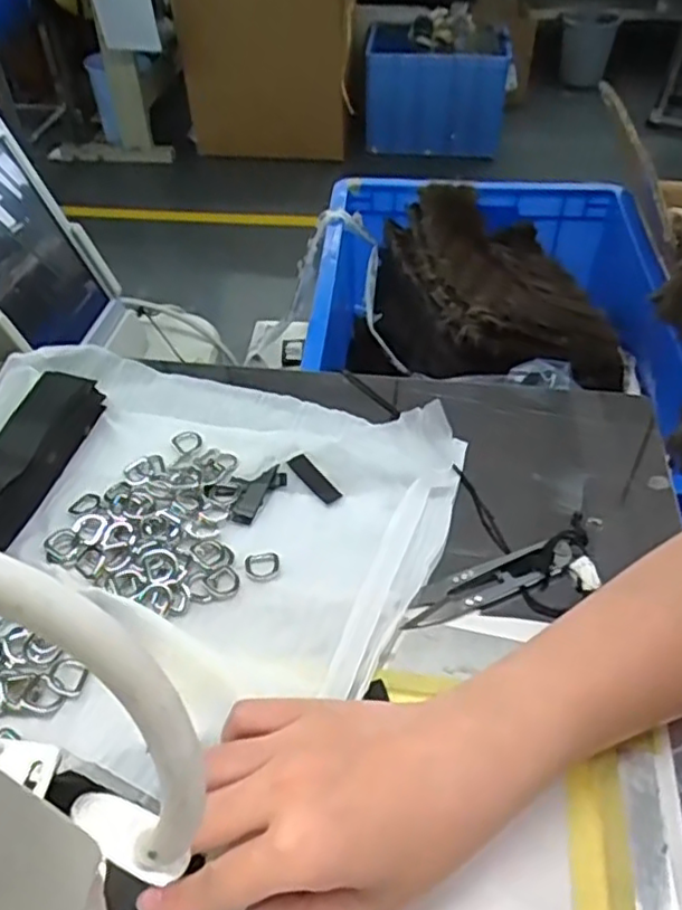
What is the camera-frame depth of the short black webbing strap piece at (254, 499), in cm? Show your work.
Edges: (275, 465), (238, 524)
True size across the line of sight ≈ 4.2 cm
Apparent size = √((275 − 238)² + (524 − 465)²) = 70 px
Focal length ≈ 720 px
Depth = focal length × true size ÷ apparent size = 720 × 4.2 ÷ 70 = 43.2 cm
